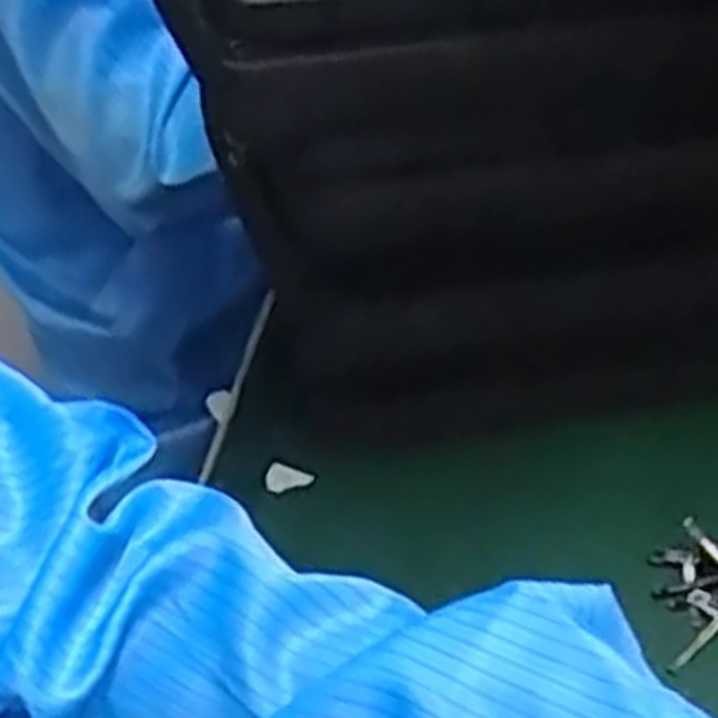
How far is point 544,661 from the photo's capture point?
27.4 centimetres

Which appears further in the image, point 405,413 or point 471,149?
point 405,413

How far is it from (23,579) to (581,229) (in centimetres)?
23.7

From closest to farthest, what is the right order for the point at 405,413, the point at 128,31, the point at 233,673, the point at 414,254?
the point at 233,673, the point at 414,254, the point at 405,413, the point at 128,31

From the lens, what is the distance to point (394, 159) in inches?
16.30

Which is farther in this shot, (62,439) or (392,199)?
(392,199)

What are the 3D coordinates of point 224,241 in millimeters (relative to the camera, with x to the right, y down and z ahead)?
(-98, -84, 893)

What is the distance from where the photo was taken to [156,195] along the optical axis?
0.70 meters

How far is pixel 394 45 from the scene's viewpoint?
1.253 ft

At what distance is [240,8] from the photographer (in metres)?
0.37

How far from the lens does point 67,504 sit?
33.1 cm

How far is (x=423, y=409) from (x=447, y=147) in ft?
0.41

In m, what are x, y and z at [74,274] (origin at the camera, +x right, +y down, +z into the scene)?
(-0.213, -0.063, 0.918)

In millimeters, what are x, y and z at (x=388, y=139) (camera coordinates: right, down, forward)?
(10, -72, 407)

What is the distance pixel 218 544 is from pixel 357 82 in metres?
0.15

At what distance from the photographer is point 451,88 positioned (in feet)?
1.32

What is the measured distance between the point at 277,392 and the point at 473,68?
19.5 cm

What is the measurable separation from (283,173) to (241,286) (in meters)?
0.49

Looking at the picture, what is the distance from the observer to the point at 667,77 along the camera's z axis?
0.44 m

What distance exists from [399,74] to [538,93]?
57 millimetres

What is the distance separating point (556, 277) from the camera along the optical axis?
459mm

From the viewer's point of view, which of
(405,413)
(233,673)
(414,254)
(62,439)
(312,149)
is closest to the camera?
(233,673)

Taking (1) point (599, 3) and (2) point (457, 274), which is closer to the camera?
(1) point (599, 3)
